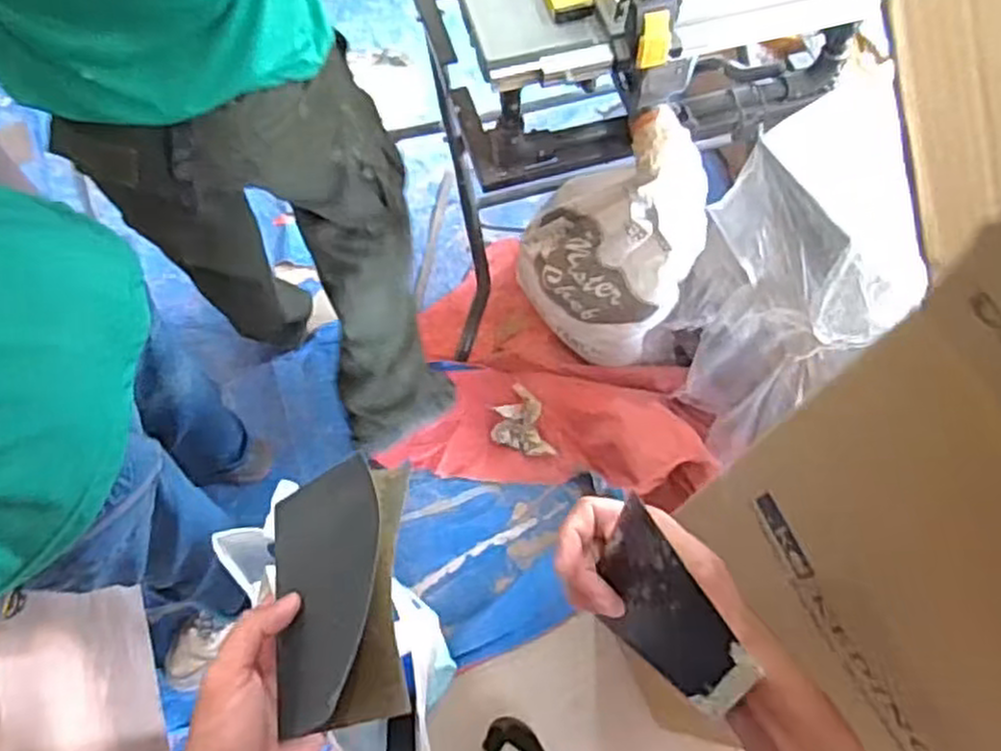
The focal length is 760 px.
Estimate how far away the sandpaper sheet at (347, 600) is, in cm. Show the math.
Edge pixels: (343, 461), (342, 729)
Physical size ≈ 15.9 cm
Apparent size = √((343 − 342)² + (729 − 461)²) = 268 px
Depth = focal length × physical size / apparent size = 760 × 15.9 / 268 = 45.1 cm
